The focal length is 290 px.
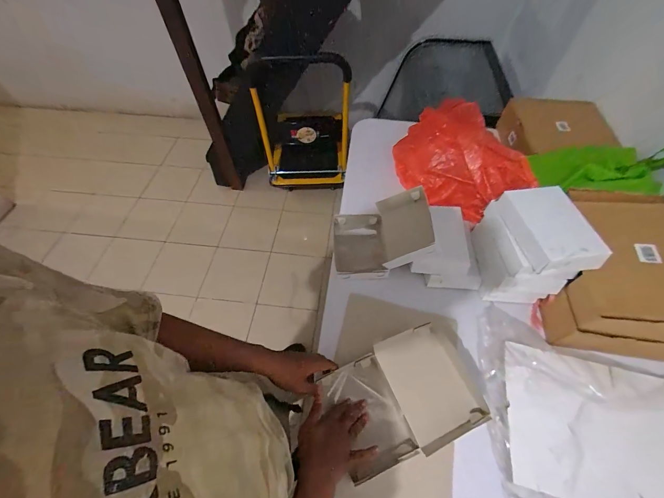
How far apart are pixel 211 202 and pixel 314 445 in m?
1.45

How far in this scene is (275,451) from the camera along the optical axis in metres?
0.33

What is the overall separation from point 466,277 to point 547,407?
267 millimetres

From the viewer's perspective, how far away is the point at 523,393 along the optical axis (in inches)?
21.11

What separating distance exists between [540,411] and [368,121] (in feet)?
2.82

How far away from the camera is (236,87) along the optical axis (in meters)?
1.24

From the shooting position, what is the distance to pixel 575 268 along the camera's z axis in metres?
0.50

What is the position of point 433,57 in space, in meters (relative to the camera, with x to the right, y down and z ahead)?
(0.469, -0.883, 1.347)

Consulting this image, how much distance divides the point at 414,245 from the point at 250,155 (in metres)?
1.36

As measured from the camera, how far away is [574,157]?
0.69 meters

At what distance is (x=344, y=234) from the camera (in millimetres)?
734

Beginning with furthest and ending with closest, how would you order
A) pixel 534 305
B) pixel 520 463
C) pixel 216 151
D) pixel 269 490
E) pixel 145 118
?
pixel 145 118, pixel 216 151, pixel 534 305, pixel 520 463, pixel 269 490

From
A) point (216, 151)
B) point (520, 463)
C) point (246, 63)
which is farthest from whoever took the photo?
point (216, 151)

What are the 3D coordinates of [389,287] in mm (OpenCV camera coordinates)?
(133, 88, 678)

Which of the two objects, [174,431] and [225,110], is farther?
[225,110]

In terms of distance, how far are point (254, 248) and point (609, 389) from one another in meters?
1.34

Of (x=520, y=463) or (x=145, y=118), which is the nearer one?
(x=520, y=463)

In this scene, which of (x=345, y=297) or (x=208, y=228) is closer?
(x=345, y=297)

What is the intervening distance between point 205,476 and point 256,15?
4.209 ft

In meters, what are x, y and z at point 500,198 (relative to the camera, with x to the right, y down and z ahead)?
(0.327, -0.098, 0.565)

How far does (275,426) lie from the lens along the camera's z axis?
14.16 inches

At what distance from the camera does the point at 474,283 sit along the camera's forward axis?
25.80 inches

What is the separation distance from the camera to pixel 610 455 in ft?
1.57
